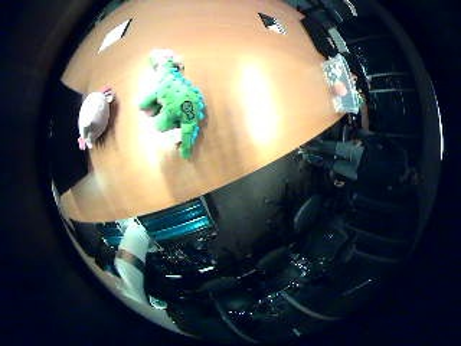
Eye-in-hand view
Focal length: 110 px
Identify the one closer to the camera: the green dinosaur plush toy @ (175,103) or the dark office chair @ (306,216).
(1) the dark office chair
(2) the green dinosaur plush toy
(2) the green dinosaur plush toy
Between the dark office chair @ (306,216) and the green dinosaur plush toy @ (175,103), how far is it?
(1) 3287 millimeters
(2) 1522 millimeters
(2) 1522 millimeters
